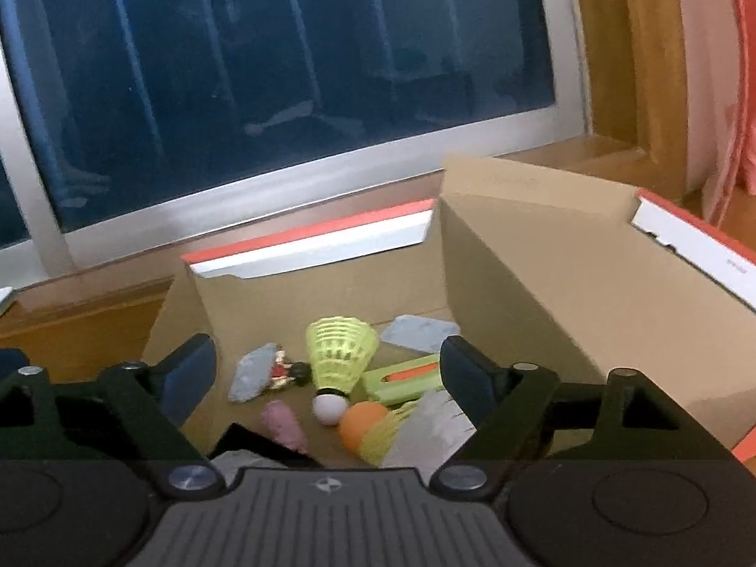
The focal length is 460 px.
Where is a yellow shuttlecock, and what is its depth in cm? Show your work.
Pixel: (343, 347)
Edge pixels: (342, 317), (342, 393)
Size in the image = 393 − 317 = 76 px
Real size ≈ 6.3 cm
Distance from the camera = focal length × real size ÷ size in the image = 460 × 6.3 ÷ 76 = 38.1 cm
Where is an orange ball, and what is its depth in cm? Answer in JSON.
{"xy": [360, 417], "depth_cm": 30.2}
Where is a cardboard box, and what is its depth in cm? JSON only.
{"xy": [535, 258], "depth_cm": 29.0}
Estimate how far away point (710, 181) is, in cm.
50.3
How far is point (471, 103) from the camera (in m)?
0.54
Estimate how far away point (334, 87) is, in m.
0.51
